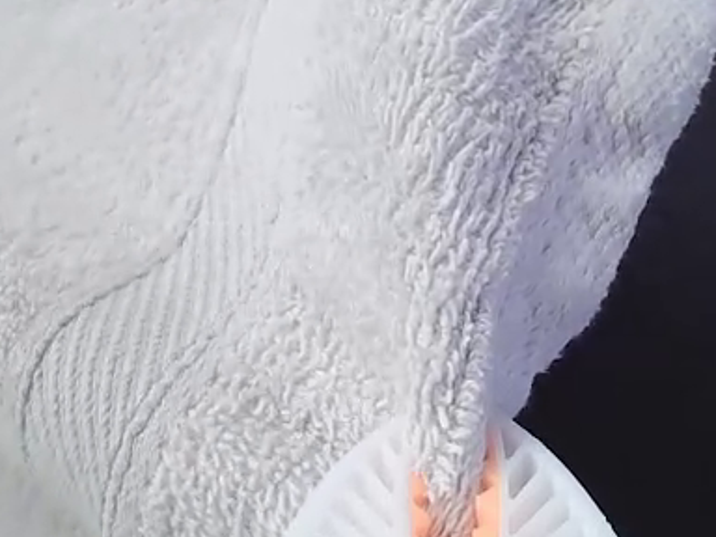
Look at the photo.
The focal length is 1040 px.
Compare point <407, 470> with point <694, 276>: which one is closer to the camera? -> Point <407, 470>, by the look of it.
I'd like the distance from the camera to point <688, 524>. Report lengths in cm. -> Somewhere near 18.6cm.
need distance point <692, 495> to point <688, 524>
Report lengths in cm. -> Somewhere around 0.6cm.
Work out how far point <702, 414> is from the camera's viewpoint. Report lengths in cm. -> Depth: 19.0cm.
distance from camera to point <692, 495> in cm? -> 18.7cm or so.
Point <703, 142> or point <401, 519>, farther from camera? -> Point <703, 142>, by depth.
Q: distance between point <702, 414> and point <401, 519> in cm? -> Around 9.4cm, point to point.
